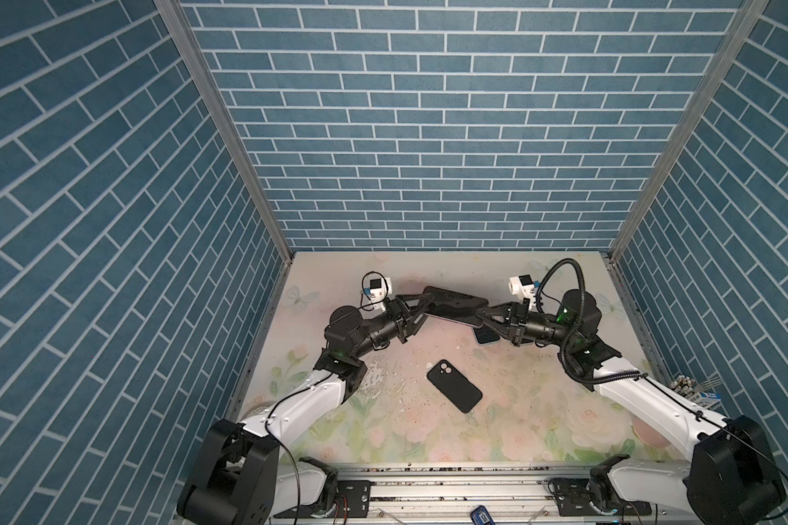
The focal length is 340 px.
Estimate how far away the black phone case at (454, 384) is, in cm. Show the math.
Opposite edges: (435, 365), (474, 404)
Real size ≈ 14.8 cm
Apparent size = √((474 − 435)² + (404 − 365)²) = 55 px
Distance = focal length × real size ÷ apparent size = 340 × 14.8 ÷ 55 = 91.5 cm
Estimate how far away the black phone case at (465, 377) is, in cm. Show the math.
Opposite edges: (447, 359), (483, 395)
Real size ≈ 13.5 cm
Apparent size = √((483 − 447)² + (395 − 359)²) = 51 px
Distance = focal length × real size ÷ apparent size = 340 × 13.5 ÷ 51 = 90.0 cm
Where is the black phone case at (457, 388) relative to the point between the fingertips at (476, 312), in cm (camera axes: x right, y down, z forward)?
-2.8, 21.9, 20.8
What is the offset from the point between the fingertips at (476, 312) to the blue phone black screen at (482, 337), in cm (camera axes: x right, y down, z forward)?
4.9, 9.5, 28.4
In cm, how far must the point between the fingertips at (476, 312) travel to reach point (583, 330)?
21.2
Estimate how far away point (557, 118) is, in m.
0.91
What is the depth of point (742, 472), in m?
0.45
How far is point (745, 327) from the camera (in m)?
0.74
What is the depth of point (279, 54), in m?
0.79
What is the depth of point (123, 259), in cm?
61.2
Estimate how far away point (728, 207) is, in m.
0.79
